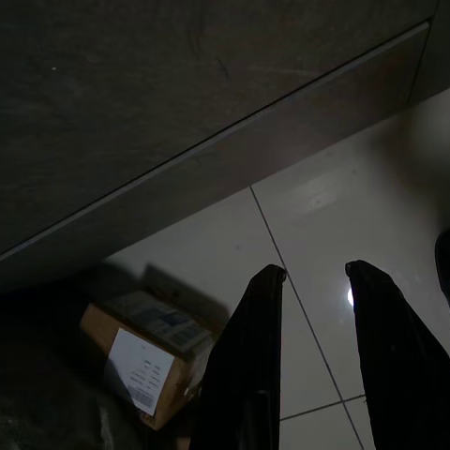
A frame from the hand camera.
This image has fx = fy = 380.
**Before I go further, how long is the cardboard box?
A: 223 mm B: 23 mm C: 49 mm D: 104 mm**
A

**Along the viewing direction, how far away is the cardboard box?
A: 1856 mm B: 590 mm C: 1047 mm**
B

